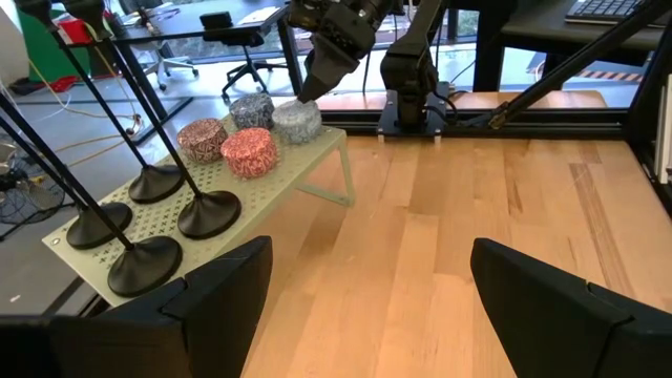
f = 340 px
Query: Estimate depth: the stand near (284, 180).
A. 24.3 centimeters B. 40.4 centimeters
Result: B
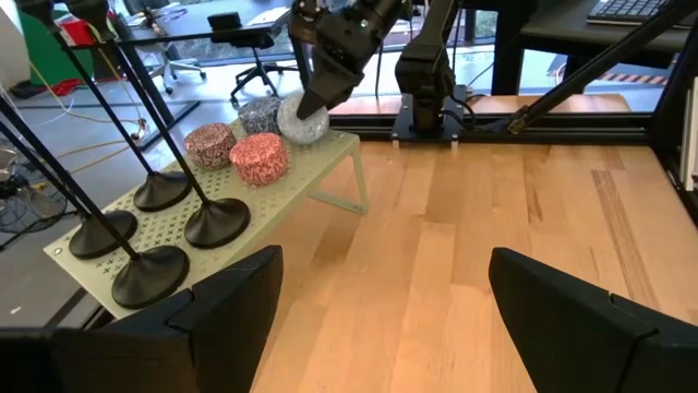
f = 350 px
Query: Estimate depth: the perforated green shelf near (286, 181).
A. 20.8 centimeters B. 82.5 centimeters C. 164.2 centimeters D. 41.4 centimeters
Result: D
